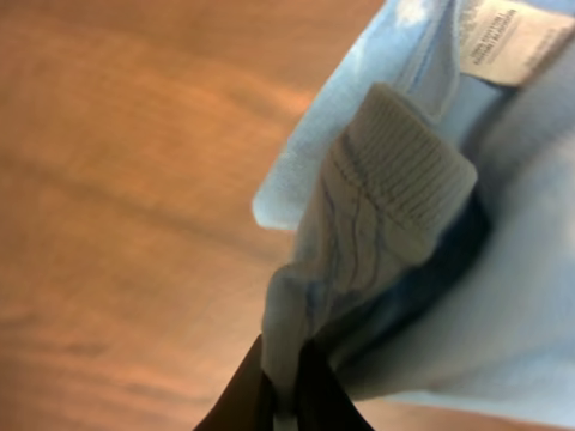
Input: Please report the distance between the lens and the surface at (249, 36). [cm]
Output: 17.2
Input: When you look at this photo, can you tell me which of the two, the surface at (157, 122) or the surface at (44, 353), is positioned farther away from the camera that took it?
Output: surface at (44, 353)
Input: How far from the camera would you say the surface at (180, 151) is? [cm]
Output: 18.9
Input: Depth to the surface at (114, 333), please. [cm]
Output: 21.7
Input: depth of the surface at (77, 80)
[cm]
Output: 19.7
